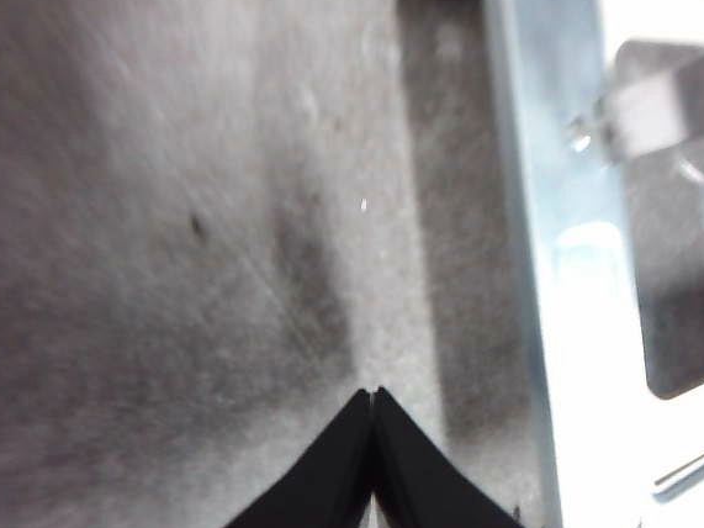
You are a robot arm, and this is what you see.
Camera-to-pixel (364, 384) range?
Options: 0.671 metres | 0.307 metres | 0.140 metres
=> 0.140 metres
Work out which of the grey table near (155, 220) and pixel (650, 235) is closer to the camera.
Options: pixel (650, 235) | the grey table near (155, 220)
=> the grey table near (155, 220)
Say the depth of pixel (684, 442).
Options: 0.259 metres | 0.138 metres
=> 0.138 metres
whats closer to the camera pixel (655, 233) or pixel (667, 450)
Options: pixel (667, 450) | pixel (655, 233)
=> pixel (667, 450)
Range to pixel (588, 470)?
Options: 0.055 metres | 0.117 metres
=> 0.117 metres
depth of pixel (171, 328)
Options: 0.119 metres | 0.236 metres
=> 0.119 metres
